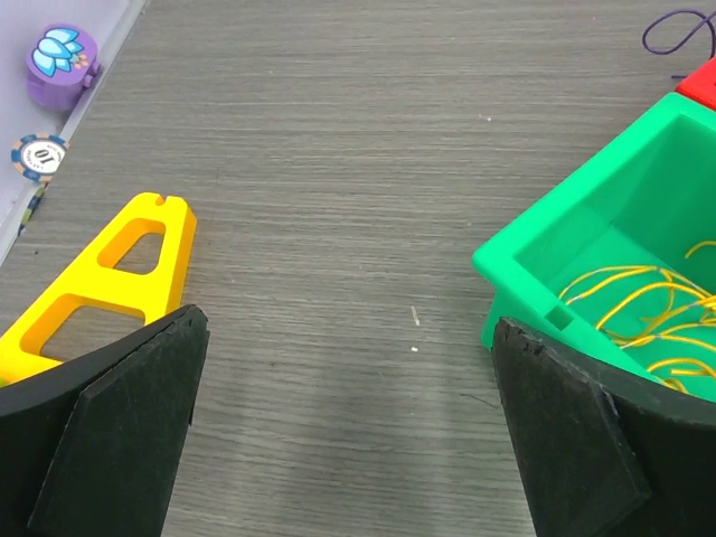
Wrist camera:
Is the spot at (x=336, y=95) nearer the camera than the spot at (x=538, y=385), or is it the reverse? the spot at (x=538, y=385)
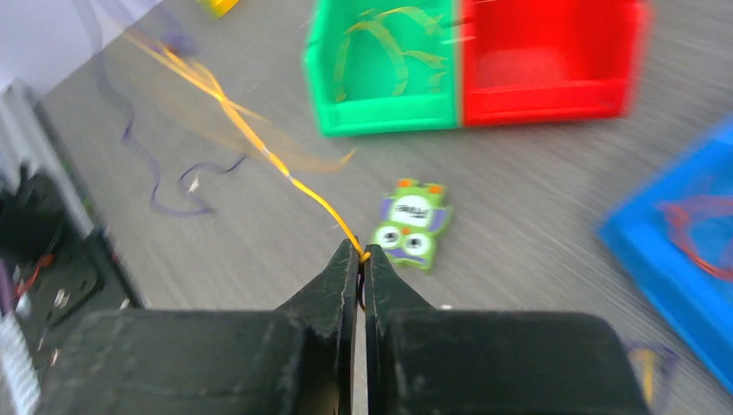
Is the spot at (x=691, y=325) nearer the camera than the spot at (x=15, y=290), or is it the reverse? the spot at (x=691, y=325)
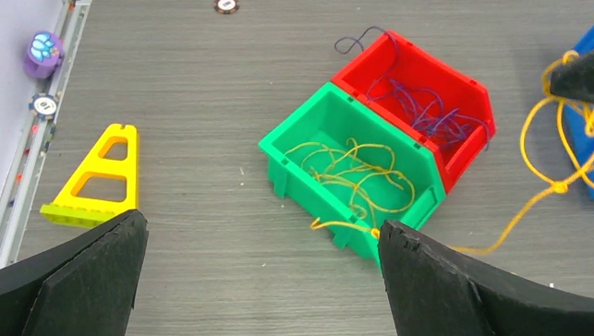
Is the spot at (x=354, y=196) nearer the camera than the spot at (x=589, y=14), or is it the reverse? the spot at (x=354, y=196)
